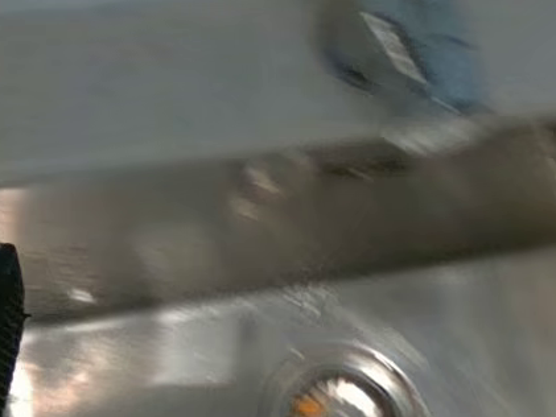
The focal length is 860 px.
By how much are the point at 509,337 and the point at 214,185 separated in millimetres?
306

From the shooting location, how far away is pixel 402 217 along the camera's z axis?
1.831 feet

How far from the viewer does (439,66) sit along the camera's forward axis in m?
0.402

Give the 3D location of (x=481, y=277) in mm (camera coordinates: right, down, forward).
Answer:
(157, 55, 666)

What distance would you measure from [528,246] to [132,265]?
1.017ft

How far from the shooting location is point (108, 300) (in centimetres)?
57.1

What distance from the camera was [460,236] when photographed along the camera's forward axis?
61.0 cm

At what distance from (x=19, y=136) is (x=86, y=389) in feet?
0.712

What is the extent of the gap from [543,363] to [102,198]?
14.94 inches

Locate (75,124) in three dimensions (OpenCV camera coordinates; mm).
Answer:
(-101, -41, 435)

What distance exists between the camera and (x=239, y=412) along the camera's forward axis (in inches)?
23.38

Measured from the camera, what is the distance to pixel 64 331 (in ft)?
1.925

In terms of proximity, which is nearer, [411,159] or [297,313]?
[411,159]

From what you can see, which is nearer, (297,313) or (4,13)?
(4,13)

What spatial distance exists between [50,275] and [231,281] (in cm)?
12.8

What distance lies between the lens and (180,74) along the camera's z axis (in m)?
0.452

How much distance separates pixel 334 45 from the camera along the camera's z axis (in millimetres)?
452

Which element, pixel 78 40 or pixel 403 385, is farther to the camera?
pixel 403 385

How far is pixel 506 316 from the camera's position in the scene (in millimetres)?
660

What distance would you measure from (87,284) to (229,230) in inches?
4.01

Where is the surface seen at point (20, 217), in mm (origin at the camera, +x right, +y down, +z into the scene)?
(-134, 5, 445)
